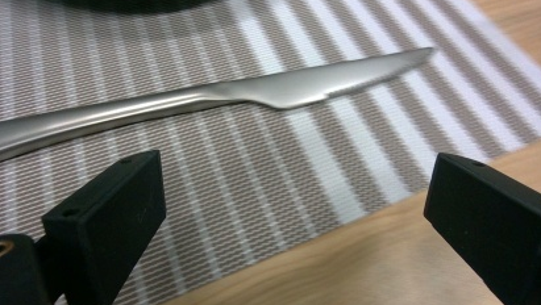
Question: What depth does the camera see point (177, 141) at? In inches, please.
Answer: 4.9 in.

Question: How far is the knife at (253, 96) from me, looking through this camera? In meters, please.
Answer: 0.132 m.

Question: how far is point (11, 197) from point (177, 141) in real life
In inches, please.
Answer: 2.5 in.

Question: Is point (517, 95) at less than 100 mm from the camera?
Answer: No.

